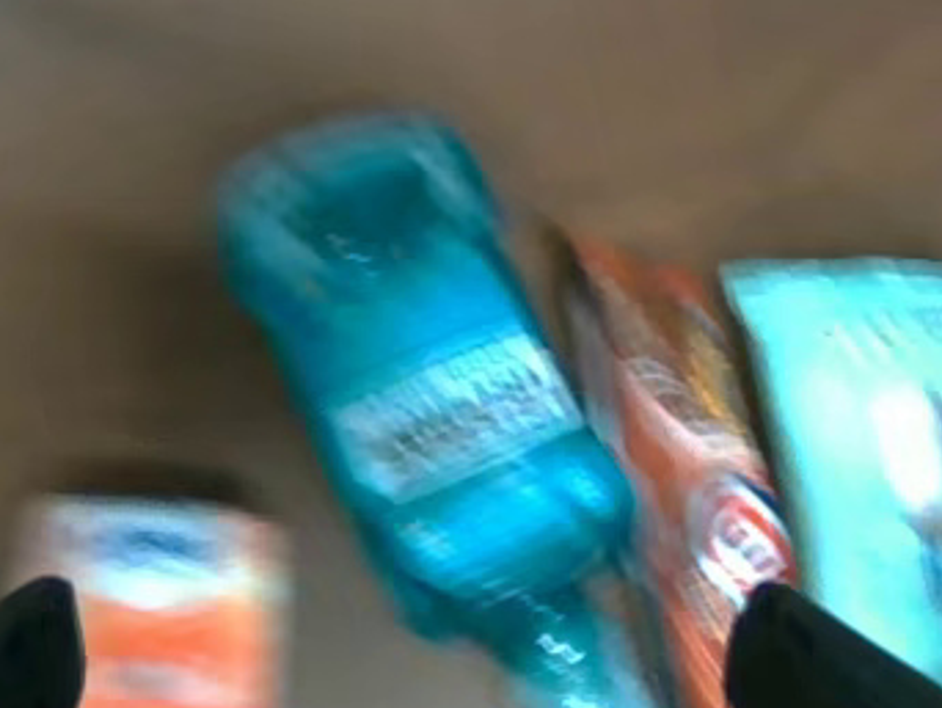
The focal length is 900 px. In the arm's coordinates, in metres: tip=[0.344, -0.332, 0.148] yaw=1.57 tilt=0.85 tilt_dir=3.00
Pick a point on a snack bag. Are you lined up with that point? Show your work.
Snack bag: pixel (929, 516)
Where the gripper would land, going straight down: (305, 654)
Error right in the image ~ 0.161 m
Error up in the image ~ 0.035 m
Image right, in the arm's axes = (cos(yaw), sin(yaw)) = (cos(1.57), sin(1.57)) = (0.001, 1.000)
Image up, in the arm's axes = (-sin(yaw), cos(yaw)) = (-1.000, 0.001)
Move = error right * image right + error up * image up = 0.161 * (0.001, 1.000) + 0.035 * (-1.000, 0.001) = (-0.035, 0.161) m
New position = tip + move = (0.344, -0.332) + (-0.035, 0.161) = (0.309, -0.171) m
Distance to move = sqrt((-0.035)**2 + 0.161**2) = 0.165 m
Lined up (within 0.02 m)? 0.165 >= 0.02, so no
